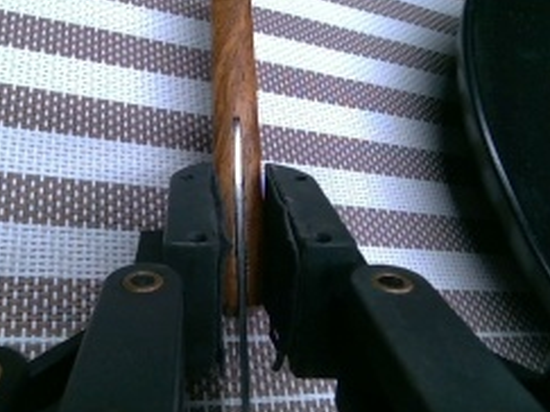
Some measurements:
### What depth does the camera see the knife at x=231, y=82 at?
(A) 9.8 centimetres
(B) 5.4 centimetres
A

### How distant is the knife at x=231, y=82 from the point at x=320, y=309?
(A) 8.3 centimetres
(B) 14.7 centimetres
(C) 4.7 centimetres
C

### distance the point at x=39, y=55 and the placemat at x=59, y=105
1.5 centimetres.

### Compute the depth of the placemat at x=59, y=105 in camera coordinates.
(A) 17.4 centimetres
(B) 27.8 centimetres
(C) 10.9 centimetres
C

